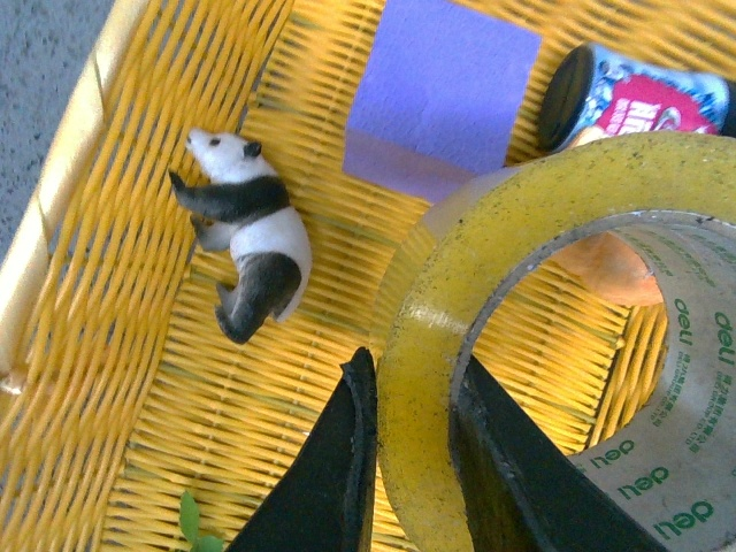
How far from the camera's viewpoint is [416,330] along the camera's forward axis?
85 mm

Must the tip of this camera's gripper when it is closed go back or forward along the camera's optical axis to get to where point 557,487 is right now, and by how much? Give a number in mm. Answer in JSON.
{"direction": "back", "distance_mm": 39}

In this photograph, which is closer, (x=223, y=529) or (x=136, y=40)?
(x=136, y=40)

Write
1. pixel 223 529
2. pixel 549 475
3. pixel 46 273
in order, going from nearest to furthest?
pixel 549 475
pixel 46 273
pixel 223 529

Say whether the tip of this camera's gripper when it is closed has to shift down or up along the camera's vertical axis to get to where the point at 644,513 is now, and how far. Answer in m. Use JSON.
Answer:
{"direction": "down", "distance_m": 0.040}

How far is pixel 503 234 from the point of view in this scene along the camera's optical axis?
83 mm

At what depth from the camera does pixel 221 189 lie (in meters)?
0.177

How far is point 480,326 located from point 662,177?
0.043m

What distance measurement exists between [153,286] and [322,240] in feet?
0.248

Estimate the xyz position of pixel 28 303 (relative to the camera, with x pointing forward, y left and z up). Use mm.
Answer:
(142, 106, -6)

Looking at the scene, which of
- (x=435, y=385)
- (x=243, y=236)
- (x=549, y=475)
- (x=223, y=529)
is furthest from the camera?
(x=223, y=529)

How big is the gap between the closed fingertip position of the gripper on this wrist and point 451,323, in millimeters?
21

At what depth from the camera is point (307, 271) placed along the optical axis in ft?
0.618

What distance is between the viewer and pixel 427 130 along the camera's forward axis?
0.522 ft

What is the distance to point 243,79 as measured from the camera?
20.5 centimetres

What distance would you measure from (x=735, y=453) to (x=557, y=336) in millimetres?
119

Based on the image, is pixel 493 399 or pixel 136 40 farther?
pixel 136 40

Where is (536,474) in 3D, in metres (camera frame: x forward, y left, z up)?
(0.065, -0.024, -0.027)

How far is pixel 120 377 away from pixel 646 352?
24.1 centimetres

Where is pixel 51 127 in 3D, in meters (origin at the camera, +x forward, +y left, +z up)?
(0.207, 0.144, 0.071)

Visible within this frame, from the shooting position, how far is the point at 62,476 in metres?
0.170

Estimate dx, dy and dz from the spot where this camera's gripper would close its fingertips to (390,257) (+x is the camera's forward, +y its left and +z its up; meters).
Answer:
(0.117, -0.001, 0.031)

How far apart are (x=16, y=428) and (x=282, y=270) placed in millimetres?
102

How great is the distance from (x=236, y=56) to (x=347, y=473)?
18.8cm

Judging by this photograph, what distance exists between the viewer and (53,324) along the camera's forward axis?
15.2 centimetres

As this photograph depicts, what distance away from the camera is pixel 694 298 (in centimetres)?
12.3
